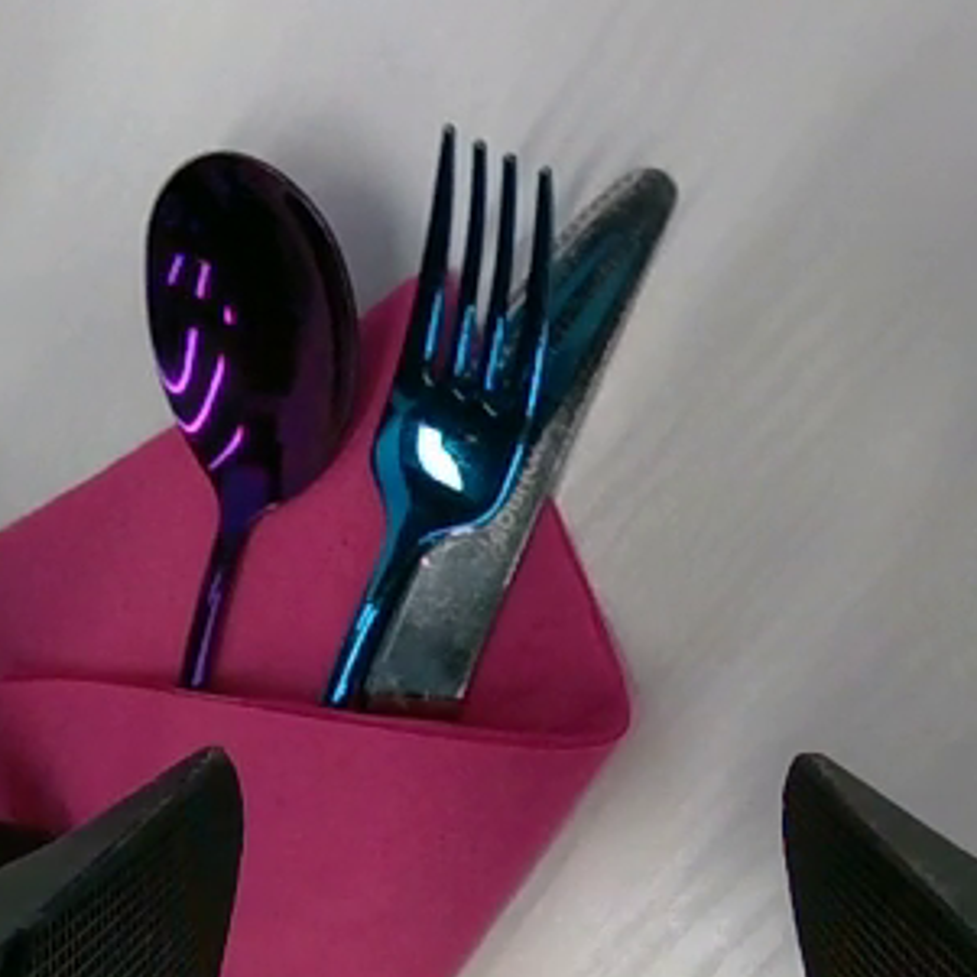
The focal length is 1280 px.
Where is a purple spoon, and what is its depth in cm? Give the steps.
Position in the image: (251, 309)
Opposite edges: (177, 423), (355, 406)
Apparent size = √((355 − 177)² + (423 − 406)²) = 179 px
Physical size ≈ 2.6 cm
Distance from the camera = focal length × physical size / apparent size = 1280 × 2.6 / 179 = 18.6 cm
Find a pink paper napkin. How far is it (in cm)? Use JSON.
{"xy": [8, 686], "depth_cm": 23.6}
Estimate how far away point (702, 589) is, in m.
0.186
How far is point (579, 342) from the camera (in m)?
0.187
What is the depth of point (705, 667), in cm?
18.7
